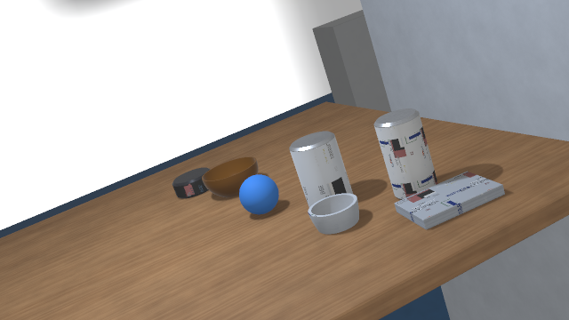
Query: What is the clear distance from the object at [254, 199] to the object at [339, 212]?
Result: About 109 millimetres.
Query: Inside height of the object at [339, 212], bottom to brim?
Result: About 28 millimetres.
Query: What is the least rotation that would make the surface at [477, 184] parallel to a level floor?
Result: About 0 degrees.
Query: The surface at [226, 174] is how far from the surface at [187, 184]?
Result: About 81 millimetres.
